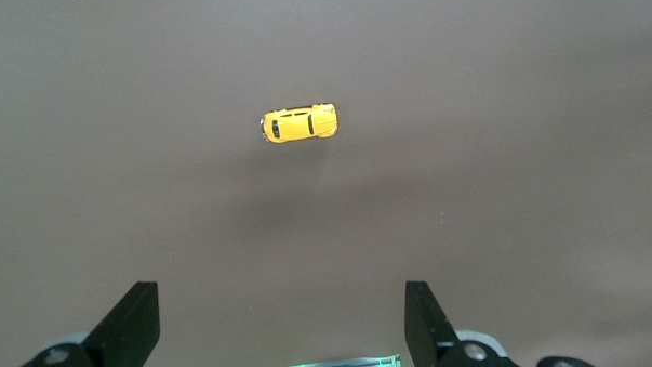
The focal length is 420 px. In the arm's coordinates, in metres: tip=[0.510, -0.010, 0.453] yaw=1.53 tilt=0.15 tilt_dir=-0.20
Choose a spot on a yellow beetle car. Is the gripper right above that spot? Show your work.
Yellow beetle car: pixel (285, 125)
Going straight down, the gripper lands at: (309, 98)
Offset right in the image ≈ -0.033 m
Offset up in the image ≈ -0.031 m
Image right, in the arm's axes = (cos(yaw), sin(yaw)) = (cos(1.53), sin(1.53)) = (0.041, 0.999)
Image up, in the arm's axes = (-sin(yaw), cos(yaw)) = (-0.999, 0.041)
Move = offset right × image right + offset up × image up = -0.033 × (0.041, 0.999) + (-0.031) × (-0.999, 0.041) = (0.030, -0.034) m
Goal = tip + move = (0.510, -0.010) + (0.030, -0.034) = (0.540, -0.044) m
Length of the move = √(0.030² + (-0.034)²) = 0.045 m
Lined up (within 0.02 m)? 0.045 ≥ 0.02, so no
